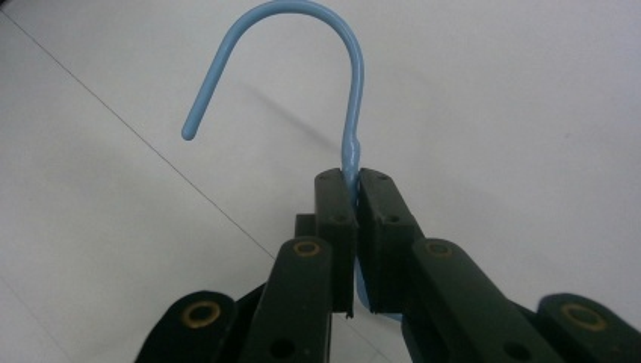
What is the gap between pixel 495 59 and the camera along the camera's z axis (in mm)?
171

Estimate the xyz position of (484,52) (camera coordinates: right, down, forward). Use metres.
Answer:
(0.087, -0.068, 0.173)

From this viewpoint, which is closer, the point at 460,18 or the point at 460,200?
the point at 460,200

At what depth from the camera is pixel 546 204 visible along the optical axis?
0.152 meters

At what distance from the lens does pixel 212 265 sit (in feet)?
0.501

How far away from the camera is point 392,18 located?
0.181 m

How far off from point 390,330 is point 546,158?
11.0 centimetres

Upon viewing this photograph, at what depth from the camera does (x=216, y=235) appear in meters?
0.156

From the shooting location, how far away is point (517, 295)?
14.3 cm

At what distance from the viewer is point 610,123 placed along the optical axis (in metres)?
0.160

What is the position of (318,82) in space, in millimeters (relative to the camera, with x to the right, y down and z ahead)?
(-1, -52, 173)

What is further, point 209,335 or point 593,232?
point 593,232

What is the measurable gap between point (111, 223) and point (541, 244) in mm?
203

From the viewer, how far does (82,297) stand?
152mm

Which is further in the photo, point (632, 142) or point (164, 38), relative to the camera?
point (164, 38)

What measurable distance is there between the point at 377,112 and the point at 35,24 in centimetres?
20.5

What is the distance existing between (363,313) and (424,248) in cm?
8.6

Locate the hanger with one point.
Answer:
(353,52)
